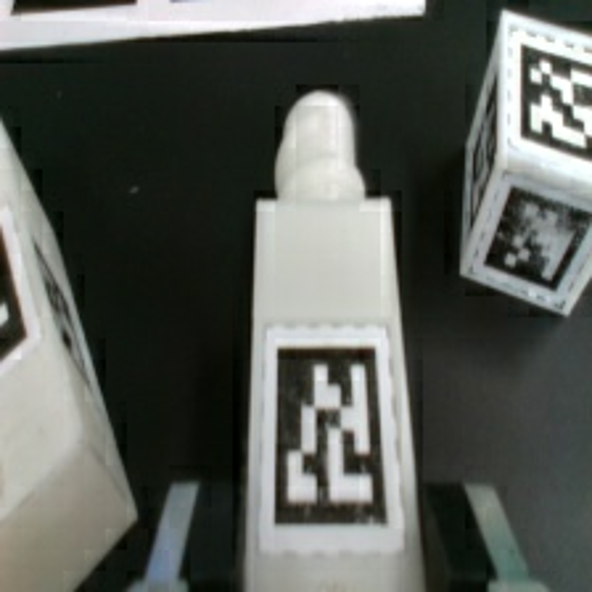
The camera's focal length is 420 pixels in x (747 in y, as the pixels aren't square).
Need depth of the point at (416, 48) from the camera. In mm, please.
Looks like 154 millimetres.
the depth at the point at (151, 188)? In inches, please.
About 5.3 inches from the camera.
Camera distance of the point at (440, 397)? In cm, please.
Maybe 11.3 centimetres.
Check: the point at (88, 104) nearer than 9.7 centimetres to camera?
No
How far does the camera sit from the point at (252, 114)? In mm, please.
That's 144 millimetres.
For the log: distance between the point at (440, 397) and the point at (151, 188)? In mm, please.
It's about 94 millimetres.
